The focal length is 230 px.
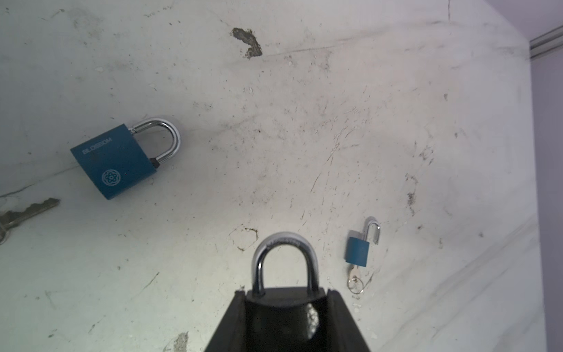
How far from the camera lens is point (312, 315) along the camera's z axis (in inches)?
3.25

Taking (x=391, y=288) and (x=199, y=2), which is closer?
(x=199, y=2)

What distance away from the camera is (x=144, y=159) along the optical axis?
16.5 centimetres

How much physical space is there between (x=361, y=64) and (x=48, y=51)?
285mm

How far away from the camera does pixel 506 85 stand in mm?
420

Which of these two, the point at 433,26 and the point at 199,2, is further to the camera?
the point at 433,26

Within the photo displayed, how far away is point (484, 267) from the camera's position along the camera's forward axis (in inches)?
13.22

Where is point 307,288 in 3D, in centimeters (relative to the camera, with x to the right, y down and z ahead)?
(1.1, 4.4, 9.6)

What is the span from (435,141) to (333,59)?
0.186m

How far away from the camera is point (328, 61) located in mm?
257

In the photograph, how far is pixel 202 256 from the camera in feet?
0.612

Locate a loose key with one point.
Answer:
(8, 217)

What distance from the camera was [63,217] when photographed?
157 millimetres

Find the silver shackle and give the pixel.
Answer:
[284, 256]

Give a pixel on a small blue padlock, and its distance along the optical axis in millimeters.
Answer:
[357,251], 233 millimeters

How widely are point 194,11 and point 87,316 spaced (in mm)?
231

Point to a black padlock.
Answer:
[286,324]

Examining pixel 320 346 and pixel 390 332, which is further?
pixel 390 332

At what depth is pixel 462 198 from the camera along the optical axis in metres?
0.331

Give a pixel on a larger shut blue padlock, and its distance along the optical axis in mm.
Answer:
(118,160), 159 mm

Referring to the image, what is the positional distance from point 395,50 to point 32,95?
365mm

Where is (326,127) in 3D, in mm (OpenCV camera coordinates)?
(49, -49, 247)
